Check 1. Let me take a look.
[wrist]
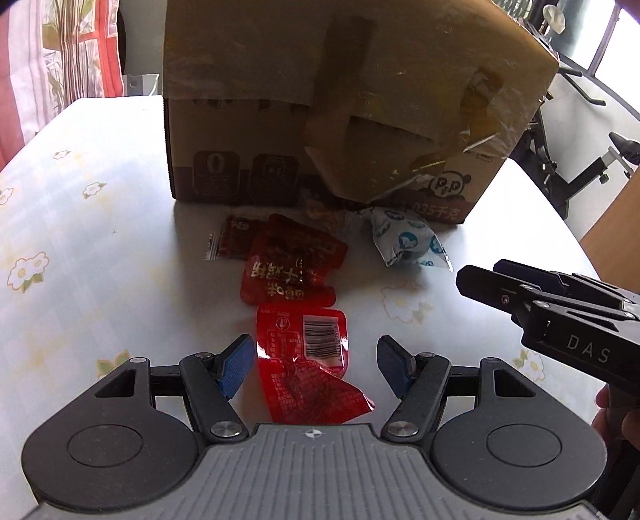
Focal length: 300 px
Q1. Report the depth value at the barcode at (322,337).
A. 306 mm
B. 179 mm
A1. B

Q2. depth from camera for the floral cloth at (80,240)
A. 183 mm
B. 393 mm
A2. A

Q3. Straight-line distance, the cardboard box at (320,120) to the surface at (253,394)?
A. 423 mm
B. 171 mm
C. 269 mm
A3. B

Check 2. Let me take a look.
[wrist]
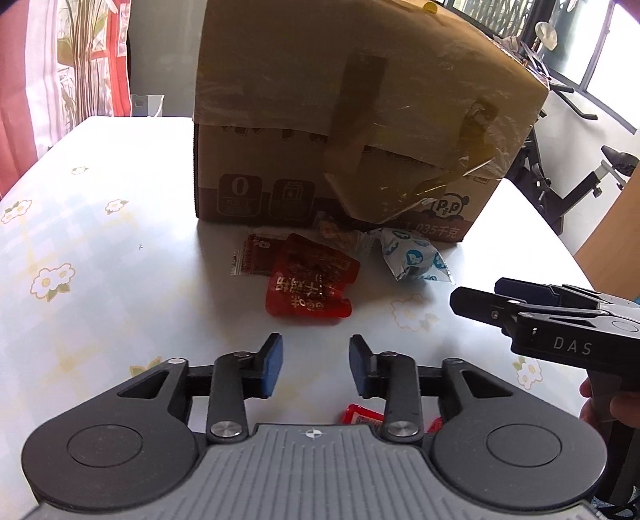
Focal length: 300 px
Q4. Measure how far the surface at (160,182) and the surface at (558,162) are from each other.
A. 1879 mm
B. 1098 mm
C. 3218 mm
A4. A

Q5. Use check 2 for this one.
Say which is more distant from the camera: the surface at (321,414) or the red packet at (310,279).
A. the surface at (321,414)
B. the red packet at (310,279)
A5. B

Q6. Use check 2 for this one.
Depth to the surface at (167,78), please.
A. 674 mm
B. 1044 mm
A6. B

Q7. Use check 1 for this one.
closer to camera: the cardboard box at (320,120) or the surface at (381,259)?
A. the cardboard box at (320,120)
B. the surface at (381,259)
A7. A

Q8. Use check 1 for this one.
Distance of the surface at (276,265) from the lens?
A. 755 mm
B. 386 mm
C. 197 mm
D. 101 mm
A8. C

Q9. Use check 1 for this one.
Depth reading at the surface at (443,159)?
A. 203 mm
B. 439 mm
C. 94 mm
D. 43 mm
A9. A

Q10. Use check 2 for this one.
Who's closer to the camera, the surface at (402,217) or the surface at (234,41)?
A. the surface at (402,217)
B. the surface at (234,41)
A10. B

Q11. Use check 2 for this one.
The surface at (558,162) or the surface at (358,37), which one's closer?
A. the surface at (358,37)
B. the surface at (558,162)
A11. A

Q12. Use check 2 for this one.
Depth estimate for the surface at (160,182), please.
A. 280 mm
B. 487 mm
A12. A

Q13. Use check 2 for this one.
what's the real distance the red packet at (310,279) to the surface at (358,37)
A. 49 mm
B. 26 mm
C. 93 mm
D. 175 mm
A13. D

